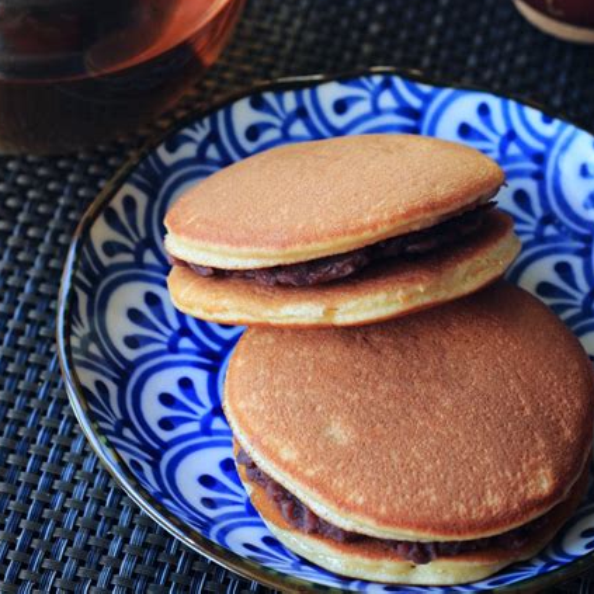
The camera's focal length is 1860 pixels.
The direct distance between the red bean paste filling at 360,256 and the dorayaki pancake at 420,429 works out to 0.048 metres.
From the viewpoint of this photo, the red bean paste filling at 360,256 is 0.491 metres away.
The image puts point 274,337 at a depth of 0.509 metres.
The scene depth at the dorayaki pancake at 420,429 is 0.484 metres.
